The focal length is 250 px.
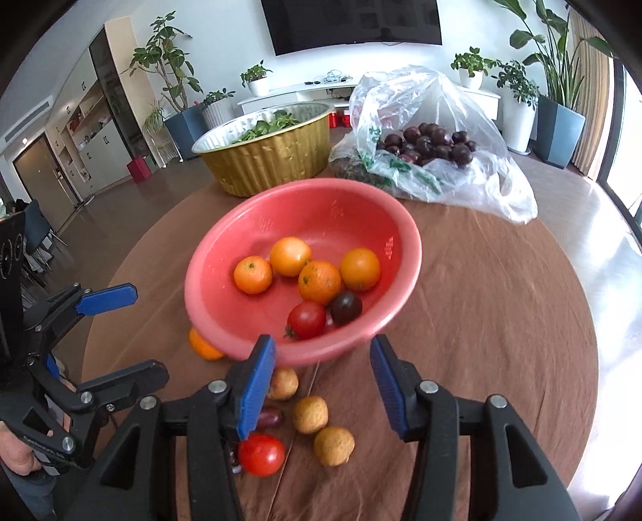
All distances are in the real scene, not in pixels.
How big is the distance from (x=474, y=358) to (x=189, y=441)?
195 millimetres

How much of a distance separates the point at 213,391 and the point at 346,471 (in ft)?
0.398

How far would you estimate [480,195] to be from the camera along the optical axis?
19.6 centimetres

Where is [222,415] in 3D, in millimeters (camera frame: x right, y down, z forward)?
(-32, 44, 65)

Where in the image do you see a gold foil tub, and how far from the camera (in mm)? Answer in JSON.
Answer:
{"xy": [265, 164], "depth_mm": 305}

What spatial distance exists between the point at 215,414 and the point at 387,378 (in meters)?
0.064

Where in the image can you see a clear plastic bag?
(433, 116)

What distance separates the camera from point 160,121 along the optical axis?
1.763 m

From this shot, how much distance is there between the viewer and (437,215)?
0.269m

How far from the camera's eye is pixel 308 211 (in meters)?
0.259

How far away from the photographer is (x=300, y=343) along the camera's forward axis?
138 millimetres

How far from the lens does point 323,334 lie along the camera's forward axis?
0.183 m

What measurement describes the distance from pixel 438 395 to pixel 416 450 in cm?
10.2

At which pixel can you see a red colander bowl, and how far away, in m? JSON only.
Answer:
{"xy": [225, 249], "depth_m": 0.230}

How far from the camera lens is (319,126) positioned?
0.309 metres

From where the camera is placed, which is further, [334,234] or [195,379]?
[334,234]

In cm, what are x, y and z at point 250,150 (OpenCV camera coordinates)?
(-9.4, -16.7, 28.1)

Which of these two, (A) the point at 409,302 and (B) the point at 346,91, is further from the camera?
(B) the point at 346,91

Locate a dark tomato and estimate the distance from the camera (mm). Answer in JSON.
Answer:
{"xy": [346, 307], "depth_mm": 184}

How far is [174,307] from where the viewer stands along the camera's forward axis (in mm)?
246

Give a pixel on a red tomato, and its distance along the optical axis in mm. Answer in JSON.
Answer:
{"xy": [307, 320], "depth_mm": 178}
